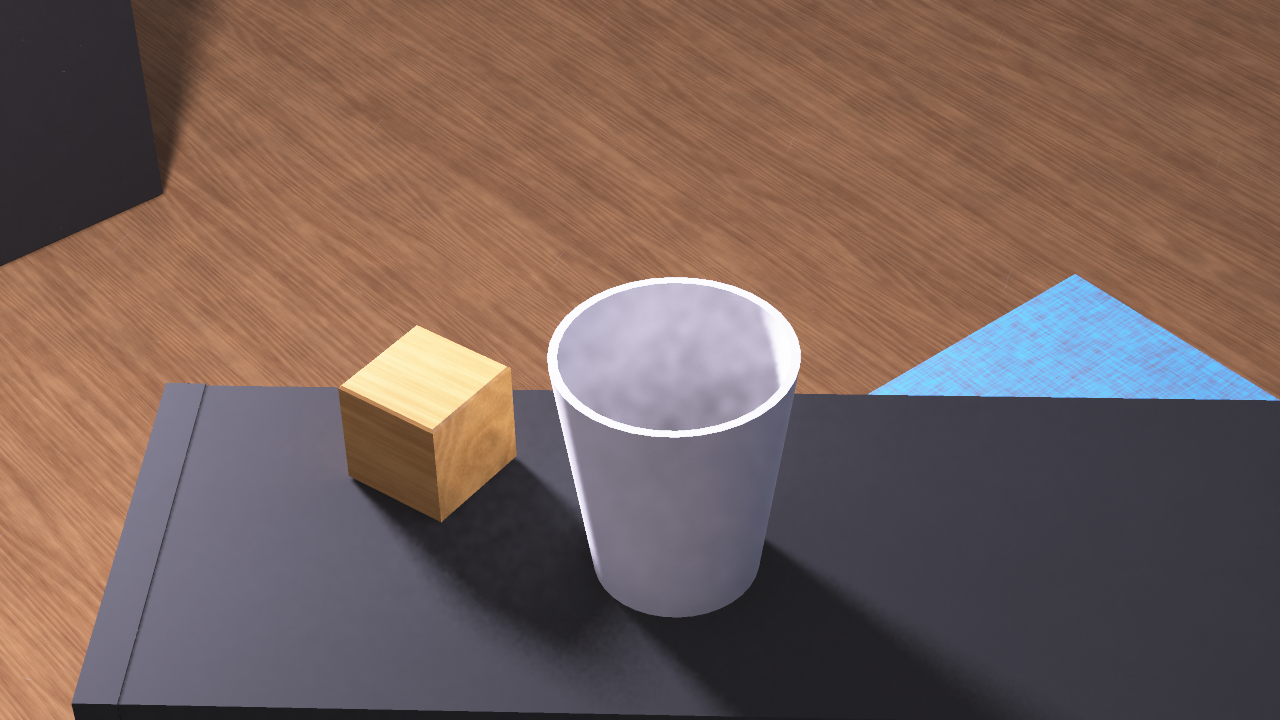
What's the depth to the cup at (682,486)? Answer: 2.5 feet
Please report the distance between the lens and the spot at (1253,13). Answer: 10.8 feet
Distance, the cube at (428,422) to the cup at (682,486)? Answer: 0.3 feet
